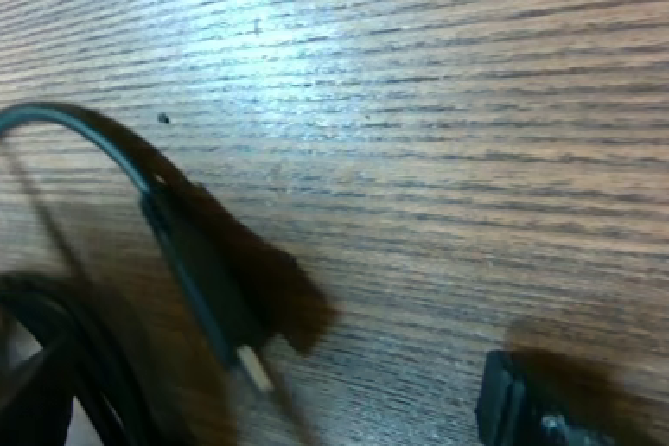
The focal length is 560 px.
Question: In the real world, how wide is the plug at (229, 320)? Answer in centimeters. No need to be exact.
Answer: 1 centimeter

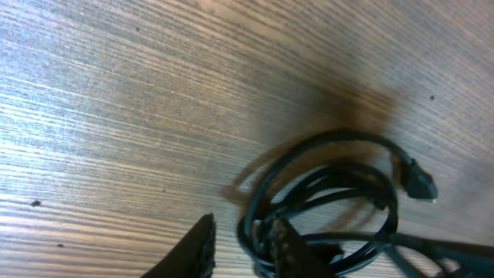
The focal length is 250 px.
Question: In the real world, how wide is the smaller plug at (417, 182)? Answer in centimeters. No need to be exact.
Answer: 2 centimeters

